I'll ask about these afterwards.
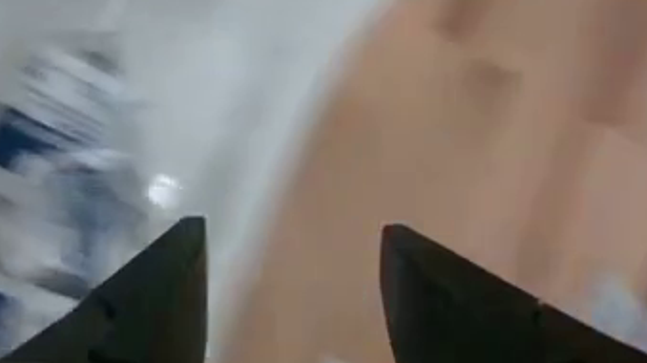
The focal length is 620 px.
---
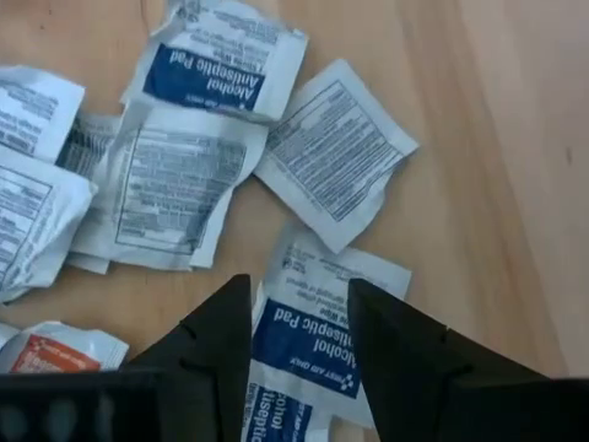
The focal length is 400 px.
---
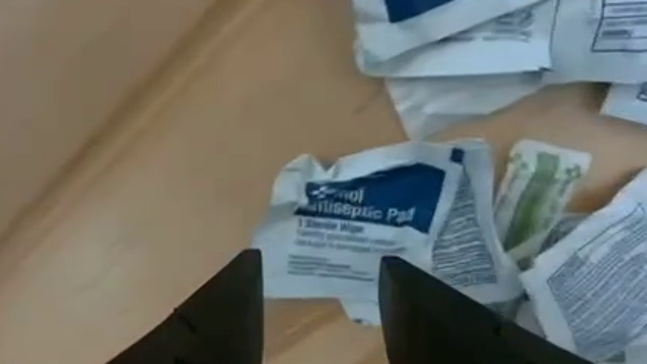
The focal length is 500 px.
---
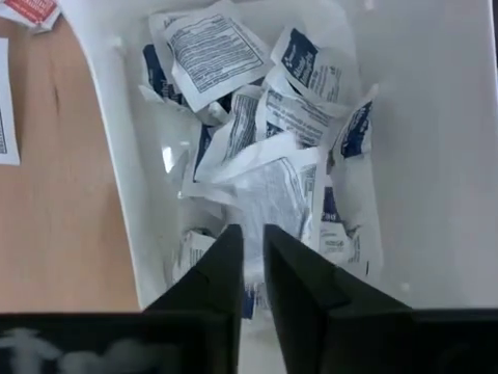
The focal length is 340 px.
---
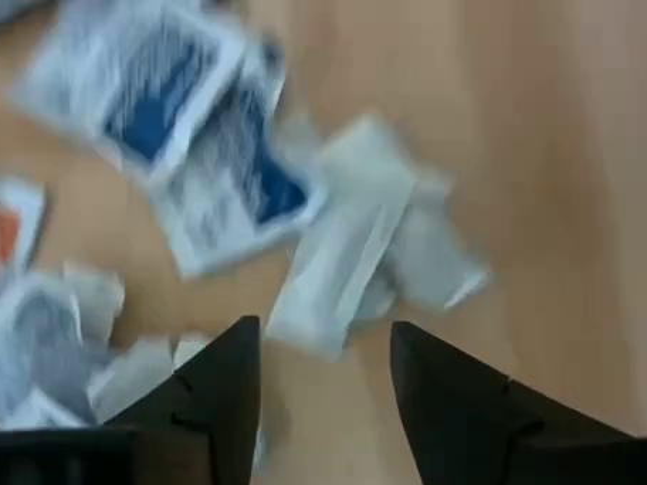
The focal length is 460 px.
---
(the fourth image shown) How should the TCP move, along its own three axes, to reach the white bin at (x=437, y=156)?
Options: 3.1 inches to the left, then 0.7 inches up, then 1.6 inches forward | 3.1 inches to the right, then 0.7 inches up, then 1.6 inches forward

3.1 inches to the right, then 0.7 inches up, then 1.6 inches forward

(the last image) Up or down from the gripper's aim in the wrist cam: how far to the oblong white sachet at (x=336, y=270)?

0.4 inches up

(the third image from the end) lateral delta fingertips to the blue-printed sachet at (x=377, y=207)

0.6 inches to the right

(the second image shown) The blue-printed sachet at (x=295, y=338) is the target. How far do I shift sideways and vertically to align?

0.1 inches to the left, then 0.7 inches down

